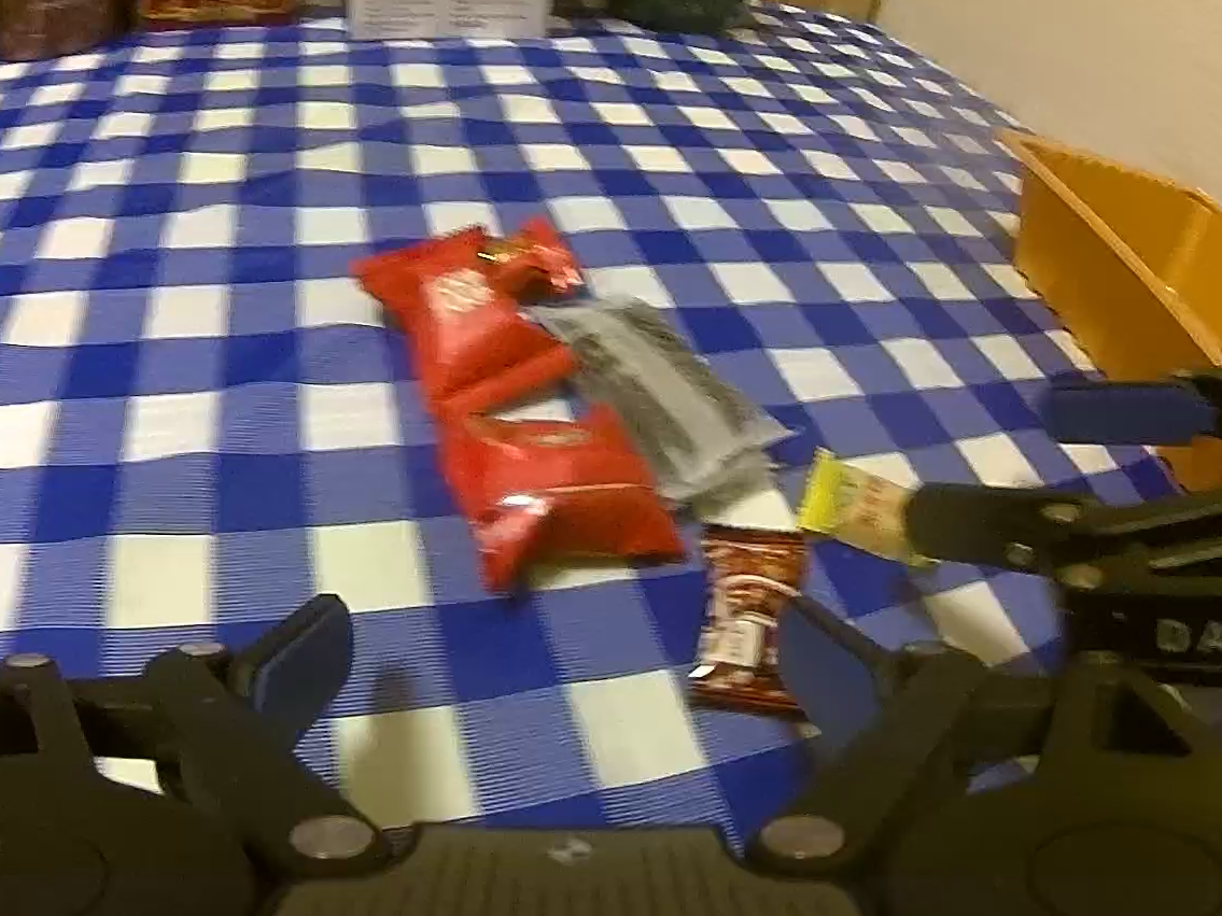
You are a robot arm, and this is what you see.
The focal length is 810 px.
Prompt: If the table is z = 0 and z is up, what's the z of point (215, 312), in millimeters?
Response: 0mm

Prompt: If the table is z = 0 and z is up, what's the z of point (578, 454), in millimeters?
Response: 27mm

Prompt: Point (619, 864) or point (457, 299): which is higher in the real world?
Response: point (619, 864)

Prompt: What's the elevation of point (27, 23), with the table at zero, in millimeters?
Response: 29mm

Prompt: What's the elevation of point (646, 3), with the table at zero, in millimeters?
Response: 21mm

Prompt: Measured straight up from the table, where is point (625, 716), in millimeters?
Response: 0mm

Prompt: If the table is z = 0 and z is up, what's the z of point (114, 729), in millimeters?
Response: 85mm

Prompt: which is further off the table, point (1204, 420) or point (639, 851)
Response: point (639, 851)

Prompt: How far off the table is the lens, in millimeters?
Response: 175mm

